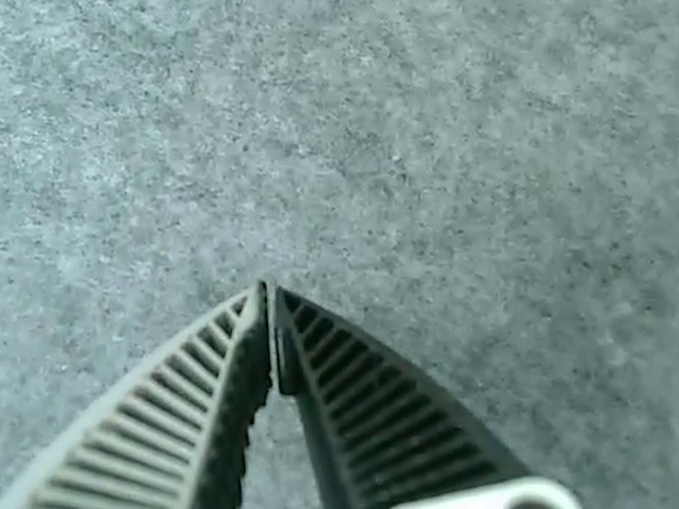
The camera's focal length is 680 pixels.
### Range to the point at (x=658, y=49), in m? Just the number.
0.189

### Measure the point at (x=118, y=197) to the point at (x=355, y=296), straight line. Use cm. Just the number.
6.4

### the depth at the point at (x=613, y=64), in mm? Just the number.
187

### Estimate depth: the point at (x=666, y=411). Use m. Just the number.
0.171

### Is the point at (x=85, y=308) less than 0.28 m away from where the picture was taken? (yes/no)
yes

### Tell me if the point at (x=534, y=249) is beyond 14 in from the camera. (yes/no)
no

